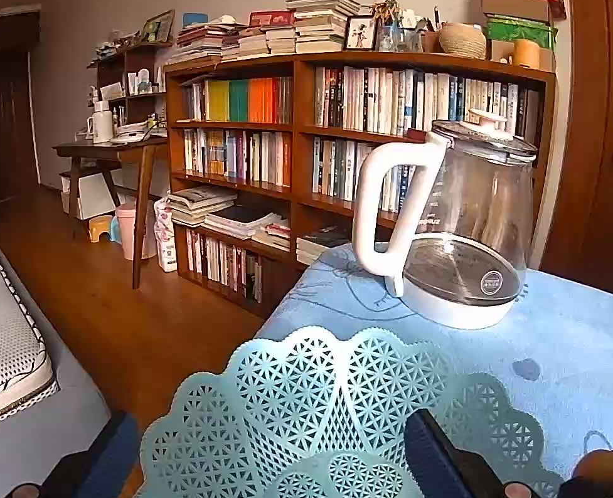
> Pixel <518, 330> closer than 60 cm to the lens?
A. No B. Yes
B
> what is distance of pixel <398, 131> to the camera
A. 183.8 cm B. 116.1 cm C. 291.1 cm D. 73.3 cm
B
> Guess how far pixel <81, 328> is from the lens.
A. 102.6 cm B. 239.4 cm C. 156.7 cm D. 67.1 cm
C
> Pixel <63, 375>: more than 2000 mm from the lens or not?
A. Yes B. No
B
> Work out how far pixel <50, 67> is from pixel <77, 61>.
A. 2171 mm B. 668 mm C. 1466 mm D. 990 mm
D
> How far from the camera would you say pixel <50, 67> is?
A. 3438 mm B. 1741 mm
A
